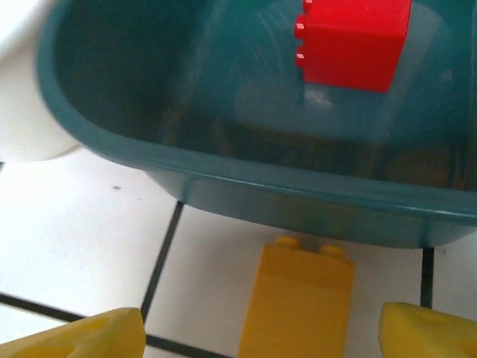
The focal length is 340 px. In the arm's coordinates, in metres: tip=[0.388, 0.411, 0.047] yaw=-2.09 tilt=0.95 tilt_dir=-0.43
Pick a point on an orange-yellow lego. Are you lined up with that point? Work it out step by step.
Orange-yellow lego: pixel (297, 310)
Spot straight below the gripper: (266, 330)
Offset right in the image: about 0.010 m
Offset up in the image: about 0.006 m
Image right, in the arm's axes = (cos(yaw), sin(yaw)) = (cos(-2.09), sin(-2.09)) = (-0.496, -0.868)
Image up, in the arm's axes = (-sin(yaw), cos(yaw)) = (0.868, -0.496)
Move = offset right * image right + offset up * image up = 0.010 * (-0.496, -0.868) + 0.006 * (0.868, -0.496) = (0.000, -0.012) m
Goal = tip + move = (0.388, 0.411) + (0.000, -0.012) = (0.388, 0.399) m
Length of the move = sqrt(0.000^2 + (-0.012)^2) = 0.012 m
Lined up (within 0.02 m)? 0.012 < 0.02, so yes
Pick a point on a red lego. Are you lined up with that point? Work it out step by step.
Red lego: pixel (353, 38)
Spot straight below the gripper: (266, 330)
Offset right in the image: about 0.040 m
Offset up in the image: about 0.103 m
Image right, in the arm's axes = (cos(yaw), sin(yaw)) = (cos(-2.09), sin(-2.09)) = (-0.496, -0.868)
Image up, in the arm's axes = (-sin(yaw), cos(yaw)) = (0.868, -0.496)
Move = offset right * image right + offset up * image up = 0.040 * (-0.496, -0.868) + 0.103 * (0.868, -0.496) = (0.070, -0.086) m
Goal = tip + move = (0.388, 0.411) + (0.070, -0.086) = (0.458, 0.325) m
Length of the move = sqrt(0.070^2 + (-0.086)^2) = 0.111 m
Lined up (within 0.02 m)? 0.111 >= 0.02, so no
